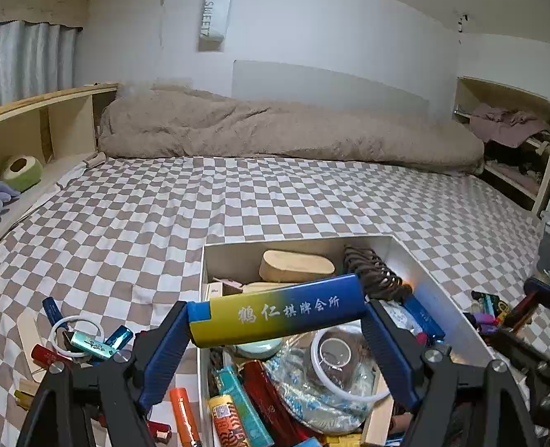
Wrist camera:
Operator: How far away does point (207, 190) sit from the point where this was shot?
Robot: 67.6 cm
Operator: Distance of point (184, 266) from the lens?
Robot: 41.6 cm
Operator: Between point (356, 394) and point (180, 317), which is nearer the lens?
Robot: point (180, 317)
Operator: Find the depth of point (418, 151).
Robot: 99.9 cm
